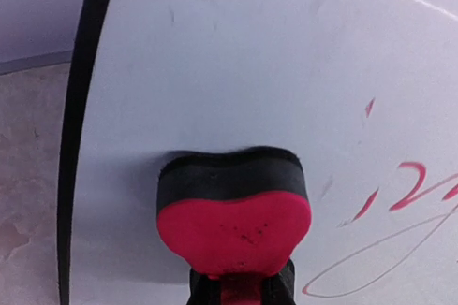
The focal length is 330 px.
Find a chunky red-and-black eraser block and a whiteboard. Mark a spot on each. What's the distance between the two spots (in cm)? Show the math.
Chunky red-and-black eraser block: at (235, 210), depth ≈ 7.2 cm
Whiteboard: at (341, 32), depth ≈ 6.7 cm
Gap in the image plane ≈ 4.5 cm
Depth gap = 7.2 - 6.7 = 0.5 cm
Straight-line distance = √(gap in the image plane² + depth gap²) = √(4.5² + 0.5²) = 4.5 cm
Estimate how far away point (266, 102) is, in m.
0.08
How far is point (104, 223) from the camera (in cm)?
10.1
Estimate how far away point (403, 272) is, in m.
0.12
